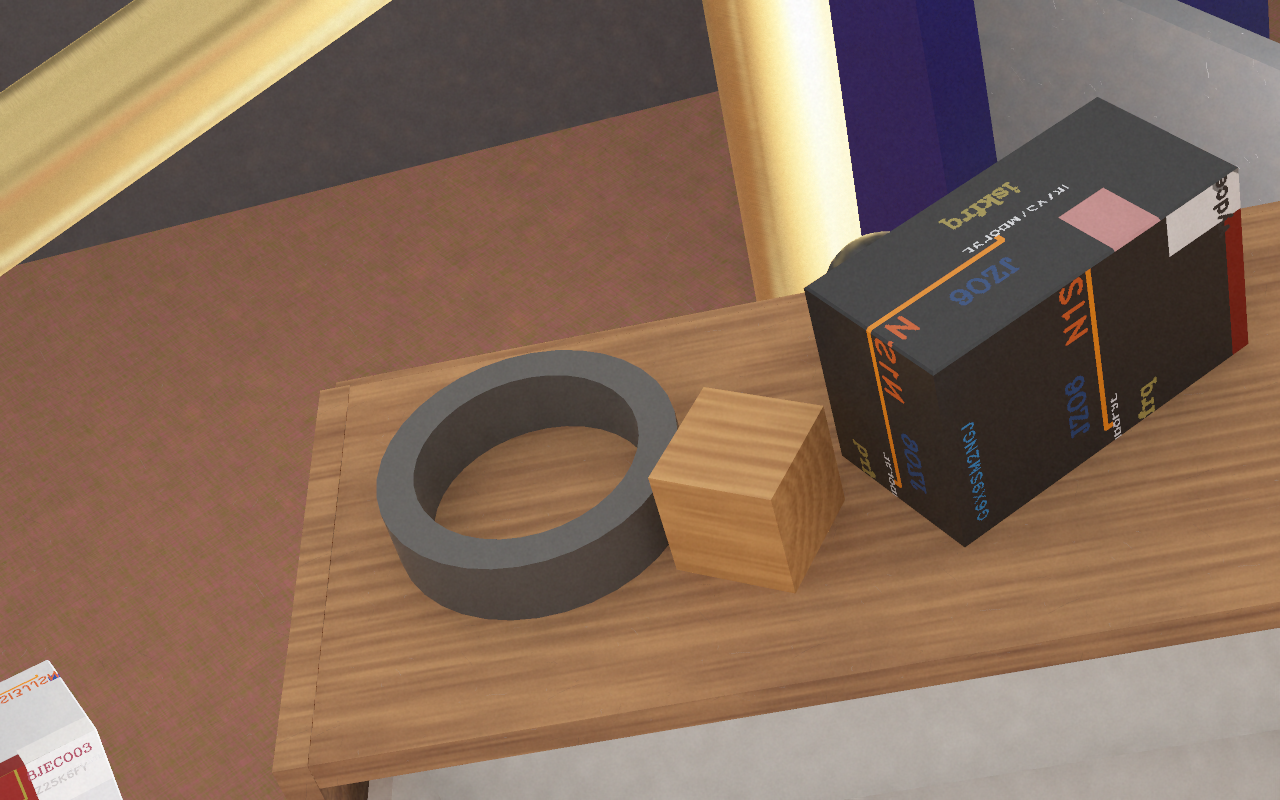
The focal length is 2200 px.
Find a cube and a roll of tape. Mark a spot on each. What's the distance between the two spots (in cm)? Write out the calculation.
Cube: pixel (748, 488), depth ≈ 65.8 cm
Roll of tape: pixel (501, 416), depth ≈ 75.5 cm
Difference across the image ≈ 8.3 cm
Depth difference = 75.5 - 65.8 = 9.7 cm
Straight-line distance = √(difference across the image² + depth difference²) = √(8.3² + 9.7²) = 12.8 cm
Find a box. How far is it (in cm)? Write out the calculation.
Position in the image: (1032, 316)
Edge pixels: (841, 448), (1235, 166)
Span in pixels = √((1235 - 841)² + (448 - 166)²) = 485 px
Physical span ≈ 15.0 cm
Distance = focal length · physical span / span in pixels = 2200 · 15.0 / 485 = 68.0 cm
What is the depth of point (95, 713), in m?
2.672
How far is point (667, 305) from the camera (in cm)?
300.2
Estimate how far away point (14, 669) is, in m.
2.762
